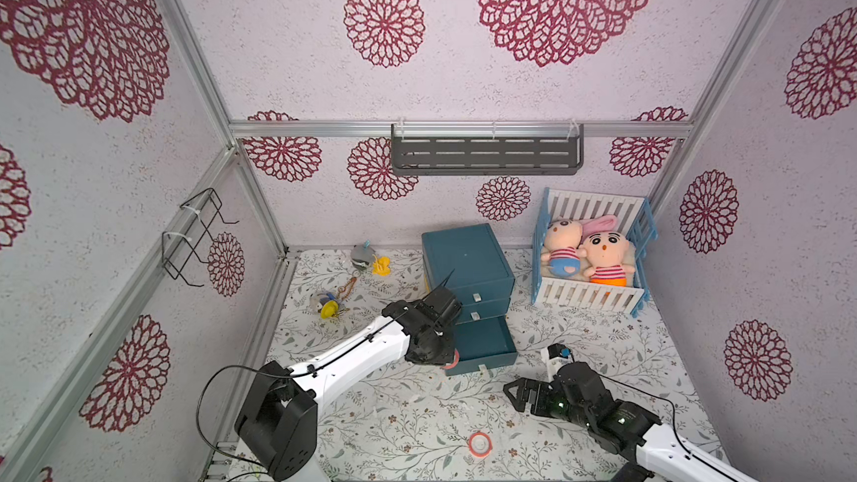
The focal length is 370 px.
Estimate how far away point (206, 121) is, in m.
0.897
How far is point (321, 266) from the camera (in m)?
1.206
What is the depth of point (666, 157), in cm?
104.5
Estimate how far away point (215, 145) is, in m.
0.929
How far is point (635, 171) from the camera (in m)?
1.082
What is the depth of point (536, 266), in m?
1.153
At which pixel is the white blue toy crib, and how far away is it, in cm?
(590, 250), 104.3 cm
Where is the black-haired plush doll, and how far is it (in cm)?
(605, 248), 102.6 cm
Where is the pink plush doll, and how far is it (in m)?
(563, 254), 1.061 m
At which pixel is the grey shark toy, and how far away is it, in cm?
(362, 256), 114.6 cm
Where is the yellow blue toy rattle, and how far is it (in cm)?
(346, 291), 111.9 cm
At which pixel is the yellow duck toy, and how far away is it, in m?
(382, 267), 1.167 m
